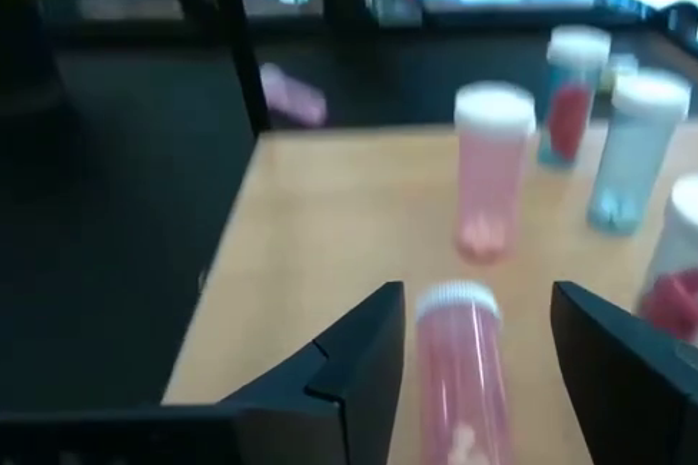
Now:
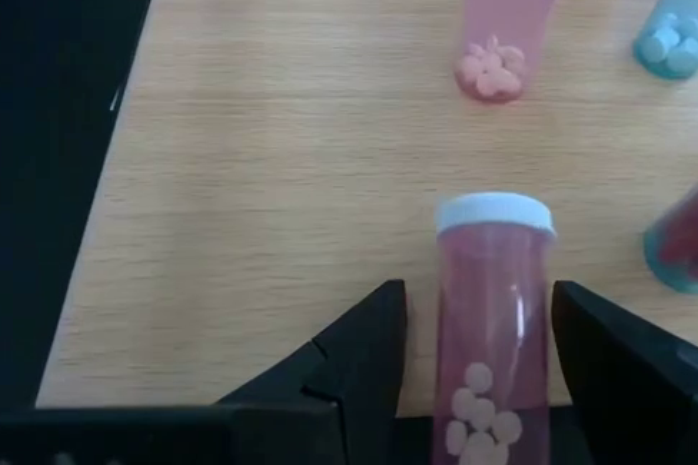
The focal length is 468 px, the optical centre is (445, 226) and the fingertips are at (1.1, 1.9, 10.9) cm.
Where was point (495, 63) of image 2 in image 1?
[484, 230]
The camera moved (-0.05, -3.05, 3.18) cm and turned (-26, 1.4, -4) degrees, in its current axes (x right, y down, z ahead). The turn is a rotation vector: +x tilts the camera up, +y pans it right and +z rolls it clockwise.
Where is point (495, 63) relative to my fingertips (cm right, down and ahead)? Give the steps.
In image 1: (484, 230)
Lens distortion: small
Without the rotation = (484, 230) rotated by (26, -1.4, 4) degrees = (483, 6)
Shift in y = 6 − 63 = -57 px
Pixels from centre = 6 − 226 = -220 px
Depth = (focal length × move down − pixels from centre × move ahead) / shift = (468 × (-3.05) − (-220) × 3.18) / (-57) = (-1427.4 − (-699.6)) / (-57) = -727.8 / (-57) = 12.8 cm
Right of the camera = (x − centre x) × depth / focal length = (495 − 445) × 12.8 / 468 = 1.4 cm
Down from the camera = (y − centre y) × depth / focal length = (63 − 226) × 12.8 / 468 = -4.5 cm
From the fingertips = (right, down, depth) − fingertips = (1.4, -4.5, 12.8) − (1.1, 1.9, 10.9) = (0.3, -6.4, 1.9) cm
Between the fingers? no
